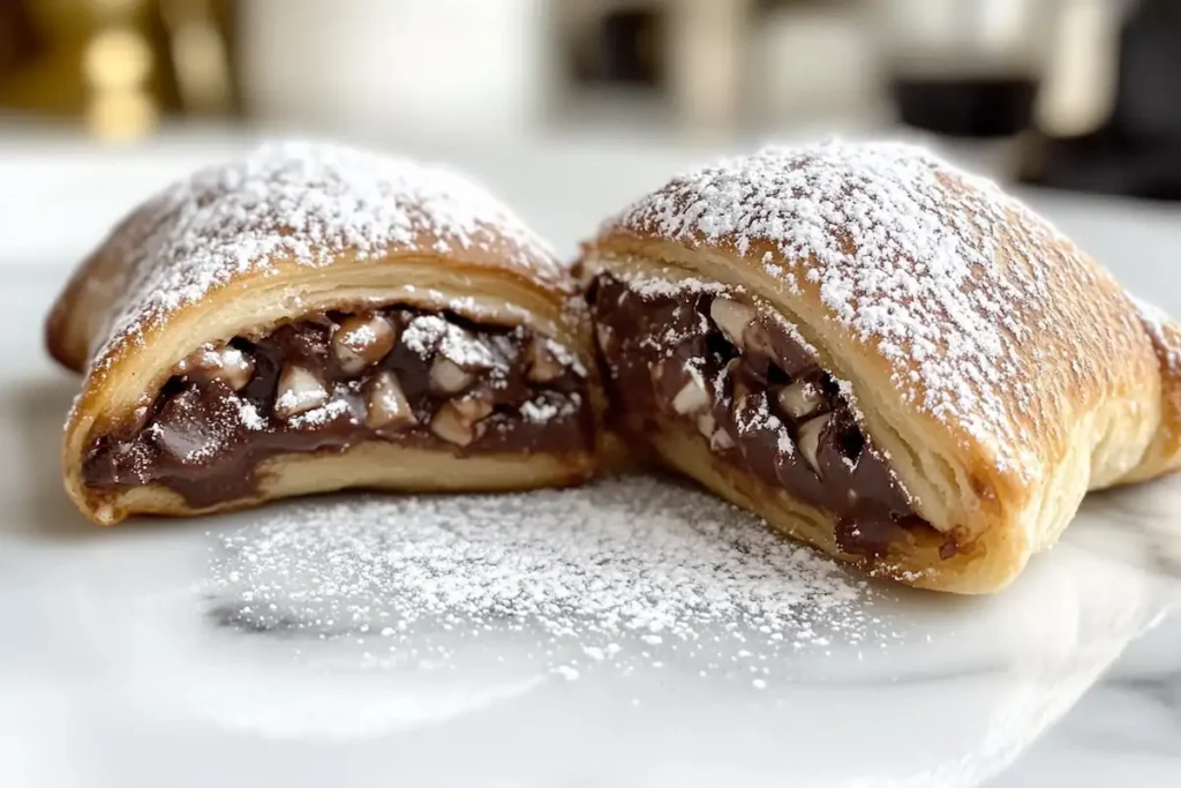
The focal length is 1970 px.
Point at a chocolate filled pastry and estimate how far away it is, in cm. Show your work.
Position in the image: (322, 343)
Endpoints: (52, 352), (586, 334)
Span in the image = sqrt((586 - 52)**2 + (352 - 334)**2) = 534 px
True span ~ 8.0 cm
Distance = focal length * true span / span in the image = 1970 * 8.0 / 534 = 29.5 cm
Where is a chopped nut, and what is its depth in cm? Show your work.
Position in the image: (218, 366)
Endpoints: (178, 364), (253, 368)
Span in the image = sqrt((253 - 178)**2 + (368 - 364)**2) = 75 px
True span ~ 1.1 cm
Distance = focal length * true span / span in the image = 1970 * 1.1 / 75 = 28.9 cm
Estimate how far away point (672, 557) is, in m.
0.272
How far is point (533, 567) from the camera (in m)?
0.270
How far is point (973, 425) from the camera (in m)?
0.258
